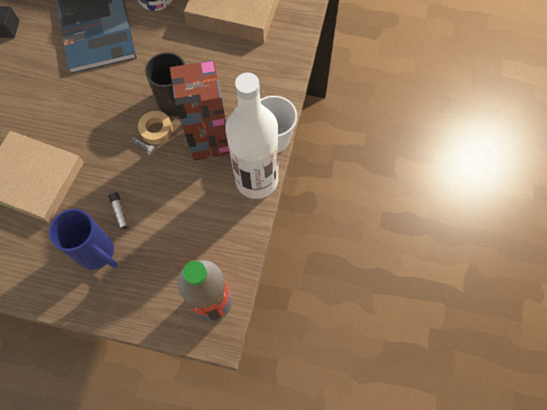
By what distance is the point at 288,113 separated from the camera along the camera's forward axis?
3.175 ft

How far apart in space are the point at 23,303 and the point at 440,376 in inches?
41.00

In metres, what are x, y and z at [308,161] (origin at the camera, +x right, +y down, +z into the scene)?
(0.107, -0.130, 1.681)

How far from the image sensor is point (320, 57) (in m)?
1.574

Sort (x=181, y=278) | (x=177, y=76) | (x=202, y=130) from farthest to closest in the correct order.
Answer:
(x=202, y=130), (x=177, y=76), (x=181, y=278)

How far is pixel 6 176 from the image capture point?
0.964m

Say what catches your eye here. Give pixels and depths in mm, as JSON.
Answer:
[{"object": "bottle", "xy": [252, 141], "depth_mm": 788}]

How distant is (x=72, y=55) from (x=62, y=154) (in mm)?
216

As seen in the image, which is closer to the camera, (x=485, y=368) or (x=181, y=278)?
(x=181, y=278)

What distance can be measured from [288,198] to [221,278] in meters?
0.876

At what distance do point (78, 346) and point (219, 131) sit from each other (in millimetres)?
875

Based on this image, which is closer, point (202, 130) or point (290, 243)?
point (202, 130)

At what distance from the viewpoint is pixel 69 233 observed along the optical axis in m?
0.902

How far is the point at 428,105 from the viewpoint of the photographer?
174.6 cm

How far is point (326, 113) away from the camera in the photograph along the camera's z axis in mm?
1740

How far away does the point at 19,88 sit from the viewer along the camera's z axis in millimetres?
1061

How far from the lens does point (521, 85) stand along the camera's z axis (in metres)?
1.767

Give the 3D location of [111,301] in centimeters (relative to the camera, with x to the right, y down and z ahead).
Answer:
(-26.4, 15.7, 91.2)
